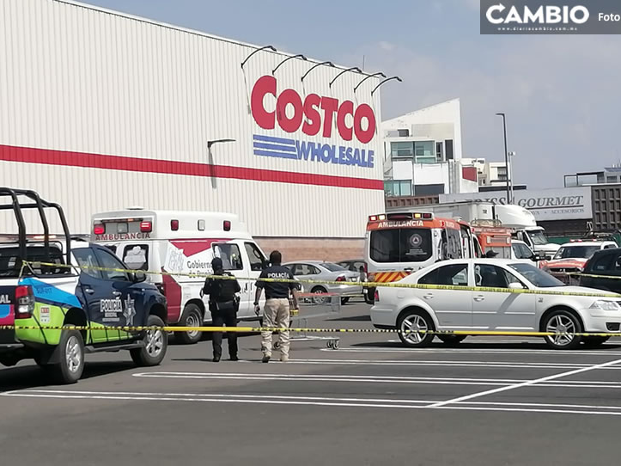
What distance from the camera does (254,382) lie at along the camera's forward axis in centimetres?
1422

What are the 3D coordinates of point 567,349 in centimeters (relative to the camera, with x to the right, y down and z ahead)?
(405, 184, 1768)

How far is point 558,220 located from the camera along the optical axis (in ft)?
248

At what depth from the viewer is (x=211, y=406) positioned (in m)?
11.8

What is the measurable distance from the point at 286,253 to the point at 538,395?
34.1 meters

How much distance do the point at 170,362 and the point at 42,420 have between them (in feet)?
21.0

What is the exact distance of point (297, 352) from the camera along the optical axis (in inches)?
728

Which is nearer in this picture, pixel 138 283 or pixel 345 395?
pixel 345 395

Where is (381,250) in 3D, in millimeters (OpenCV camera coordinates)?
(1686, 416, 26438)

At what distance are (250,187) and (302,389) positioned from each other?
3124 centimetres

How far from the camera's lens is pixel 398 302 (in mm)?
18949

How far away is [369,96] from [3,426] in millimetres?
42122

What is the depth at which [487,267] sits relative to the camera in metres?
18.9

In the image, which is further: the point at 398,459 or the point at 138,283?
the point at 138,283

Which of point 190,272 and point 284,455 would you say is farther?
point 190,272

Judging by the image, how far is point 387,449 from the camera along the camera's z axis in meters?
8.96

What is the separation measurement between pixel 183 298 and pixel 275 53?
2650 centimetres

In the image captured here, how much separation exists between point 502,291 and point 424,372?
315 centimetres

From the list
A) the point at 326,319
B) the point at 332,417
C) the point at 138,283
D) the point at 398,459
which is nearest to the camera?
the point at 398,459

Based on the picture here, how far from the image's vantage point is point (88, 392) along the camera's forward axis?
13.5 metres

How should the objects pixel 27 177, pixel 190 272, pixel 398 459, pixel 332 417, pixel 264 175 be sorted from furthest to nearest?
pixel 264 175 > pixel 27 177 > pixel 190 272 > pixel 332 417 > pixel 398 459

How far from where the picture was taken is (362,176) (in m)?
51.3

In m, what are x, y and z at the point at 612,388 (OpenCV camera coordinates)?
(3.38, 1.73, 12.53)
